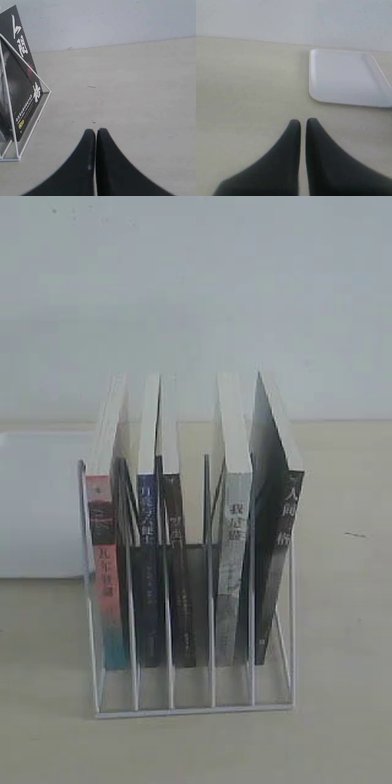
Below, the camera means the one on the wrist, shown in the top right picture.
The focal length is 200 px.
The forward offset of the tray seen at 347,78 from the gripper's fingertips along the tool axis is 39 centimetres.
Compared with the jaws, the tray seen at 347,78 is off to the right.
